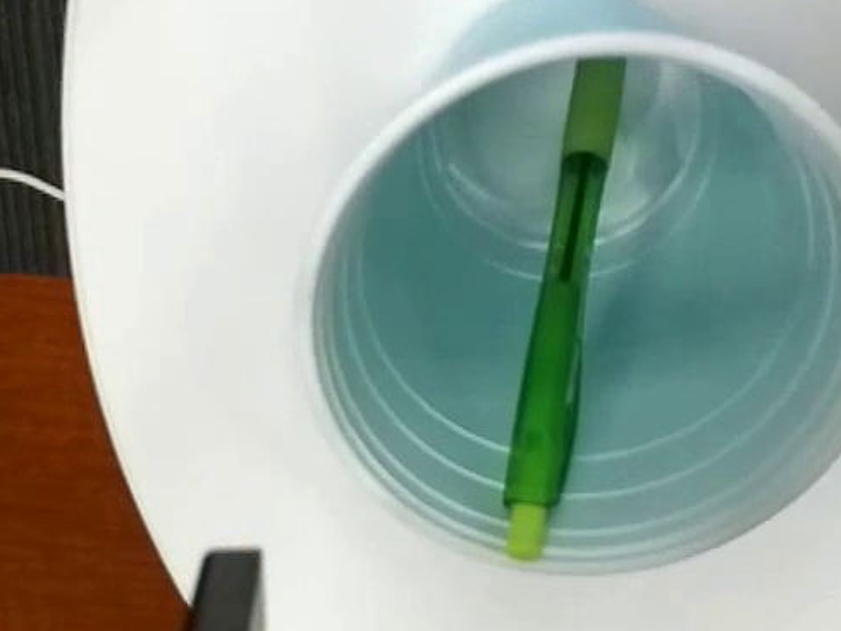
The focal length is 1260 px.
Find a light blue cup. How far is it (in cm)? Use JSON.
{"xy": [738, 325], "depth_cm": 24.8}
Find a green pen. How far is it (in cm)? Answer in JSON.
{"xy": [547, 406], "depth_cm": 23.6}
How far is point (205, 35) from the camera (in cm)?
29.0
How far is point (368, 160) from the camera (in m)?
0.187
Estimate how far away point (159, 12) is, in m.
0.289
